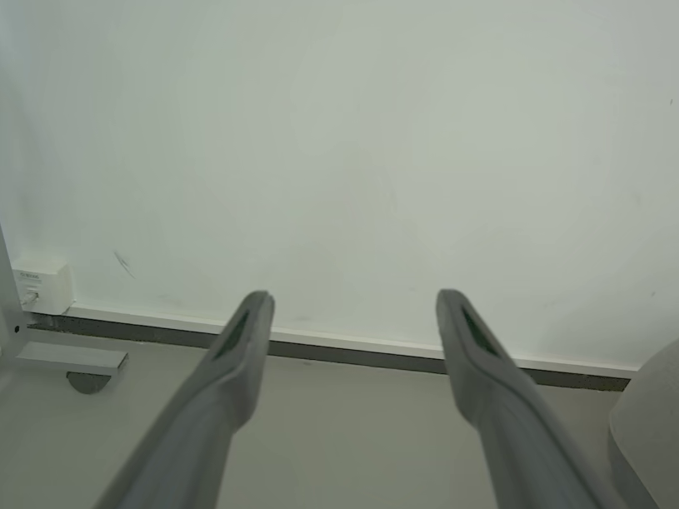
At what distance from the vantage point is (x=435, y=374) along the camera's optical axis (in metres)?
0.856

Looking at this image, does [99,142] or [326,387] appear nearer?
[99,142]

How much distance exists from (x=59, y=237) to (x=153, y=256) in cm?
16.6

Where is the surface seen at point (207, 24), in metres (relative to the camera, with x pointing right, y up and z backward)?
(-0.186, 0.327, -0.586)

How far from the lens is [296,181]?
683 millimetres

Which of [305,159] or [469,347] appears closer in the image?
[469,347]

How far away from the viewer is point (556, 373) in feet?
2.849

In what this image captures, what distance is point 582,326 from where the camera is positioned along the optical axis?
823mm

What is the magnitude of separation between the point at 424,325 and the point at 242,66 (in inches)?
22.24

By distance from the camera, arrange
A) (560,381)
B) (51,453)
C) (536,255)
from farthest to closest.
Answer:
(560,381), (536,255), (51,453)

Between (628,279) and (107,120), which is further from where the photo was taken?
(628,279)

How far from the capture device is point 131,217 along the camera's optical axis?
2.312 feet

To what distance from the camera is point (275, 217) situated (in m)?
0.710

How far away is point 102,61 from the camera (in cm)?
60.3

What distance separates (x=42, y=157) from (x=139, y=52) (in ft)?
0.799

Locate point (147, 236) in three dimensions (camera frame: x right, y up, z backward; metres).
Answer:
(-0.337, 0.032, -0.721)

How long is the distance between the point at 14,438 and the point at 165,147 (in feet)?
1.652

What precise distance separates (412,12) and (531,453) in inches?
25.32

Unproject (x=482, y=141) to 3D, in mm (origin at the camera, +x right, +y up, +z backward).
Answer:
(232, 182, -658)

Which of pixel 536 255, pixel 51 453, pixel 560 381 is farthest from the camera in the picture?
pixel 560 381

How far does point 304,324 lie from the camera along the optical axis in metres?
0.808

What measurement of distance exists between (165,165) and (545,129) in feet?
2.022

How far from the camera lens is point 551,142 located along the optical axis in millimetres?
659
